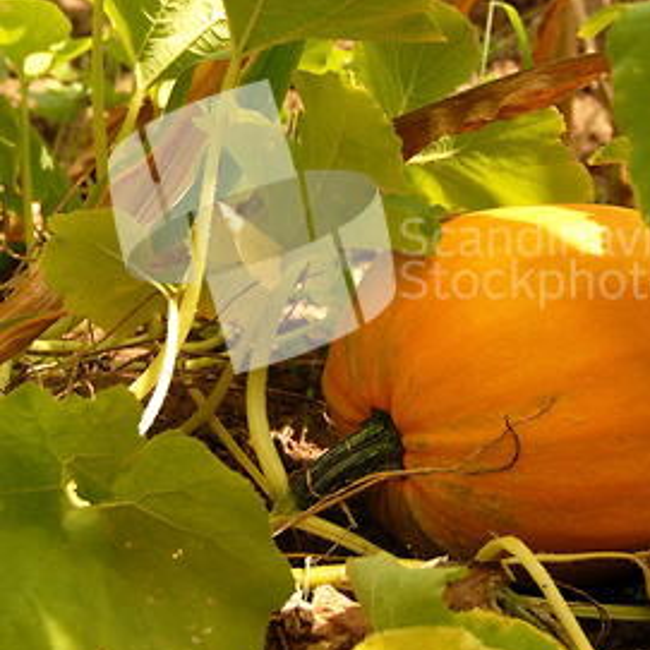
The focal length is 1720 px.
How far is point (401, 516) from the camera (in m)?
1.122
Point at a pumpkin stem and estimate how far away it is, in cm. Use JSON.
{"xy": [351, 461], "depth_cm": 109.7}
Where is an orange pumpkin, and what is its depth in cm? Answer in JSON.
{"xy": [552, 384], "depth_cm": 106.2}
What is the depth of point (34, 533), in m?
0.900
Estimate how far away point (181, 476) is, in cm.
90.2
